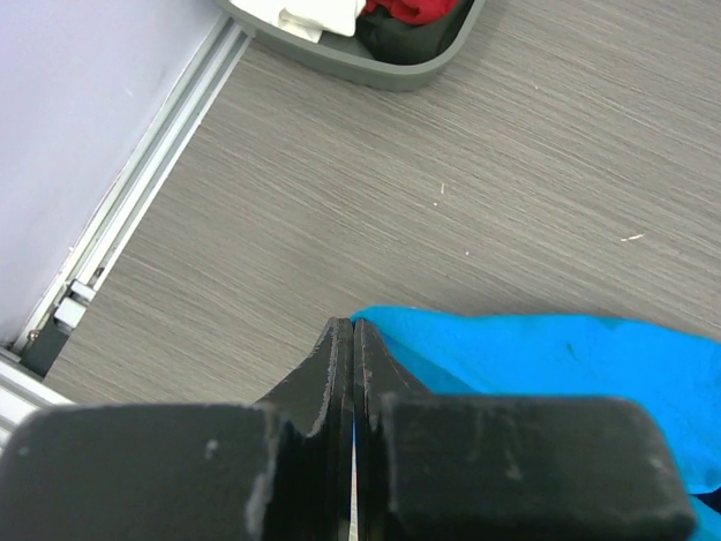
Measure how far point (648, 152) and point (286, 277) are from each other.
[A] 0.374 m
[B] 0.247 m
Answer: A
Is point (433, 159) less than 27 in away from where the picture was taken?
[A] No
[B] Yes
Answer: B
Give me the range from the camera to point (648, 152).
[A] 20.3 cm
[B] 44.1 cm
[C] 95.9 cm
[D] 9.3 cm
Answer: B
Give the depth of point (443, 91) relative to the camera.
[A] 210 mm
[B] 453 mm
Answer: B
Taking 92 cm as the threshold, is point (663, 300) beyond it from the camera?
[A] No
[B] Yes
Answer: A
